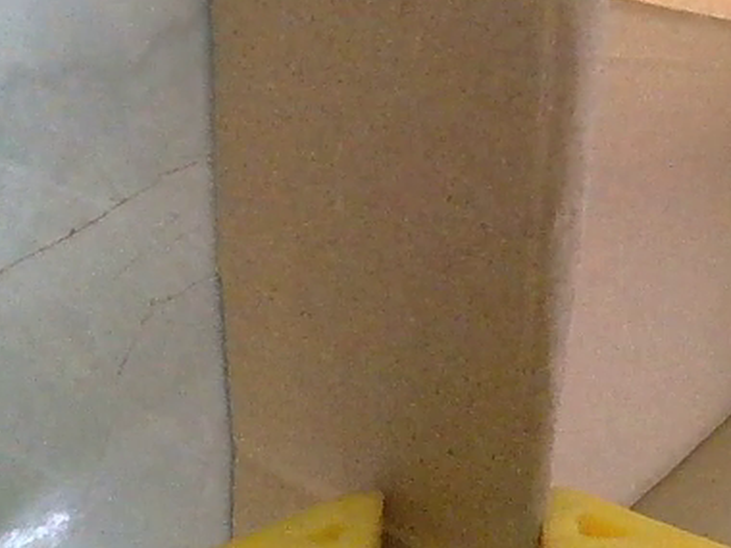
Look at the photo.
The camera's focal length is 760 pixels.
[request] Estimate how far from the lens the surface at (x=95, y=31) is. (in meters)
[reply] Approximately 0.090 m.
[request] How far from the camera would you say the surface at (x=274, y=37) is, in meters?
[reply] Looks like 0.090 m.
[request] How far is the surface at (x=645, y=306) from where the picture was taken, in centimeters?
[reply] It's roughly 21.5 cm from the lens.
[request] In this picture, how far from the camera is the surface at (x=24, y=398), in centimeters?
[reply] The surface at (x=24, y=398) sits about 9.3 cm away.
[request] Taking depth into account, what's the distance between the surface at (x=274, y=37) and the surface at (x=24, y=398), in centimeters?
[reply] It's about 5.2 cm.
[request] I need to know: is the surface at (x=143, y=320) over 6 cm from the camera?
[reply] Yep
